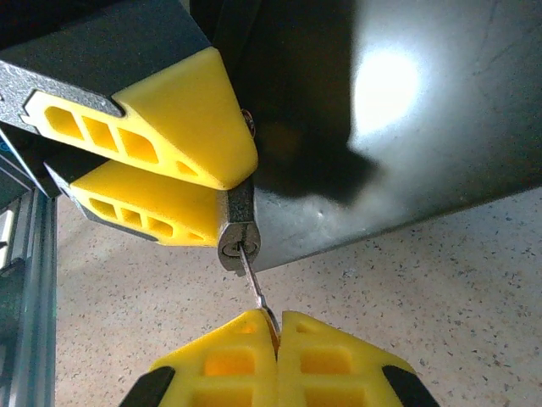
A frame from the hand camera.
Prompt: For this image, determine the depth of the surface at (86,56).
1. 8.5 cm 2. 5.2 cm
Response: 1

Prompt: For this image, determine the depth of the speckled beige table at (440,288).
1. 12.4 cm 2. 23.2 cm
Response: 2

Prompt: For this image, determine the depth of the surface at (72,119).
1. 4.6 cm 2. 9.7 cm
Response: 2

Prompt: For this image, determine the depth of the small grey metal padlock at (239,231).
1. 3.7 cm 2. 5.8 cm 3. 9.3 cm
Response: 3

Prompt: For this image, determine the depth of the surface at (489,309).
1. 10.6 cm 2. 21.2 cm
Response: 2

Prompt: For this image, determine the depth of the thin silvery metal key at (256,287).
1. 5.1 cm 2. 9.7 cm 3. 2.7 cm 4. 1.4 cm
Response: 2

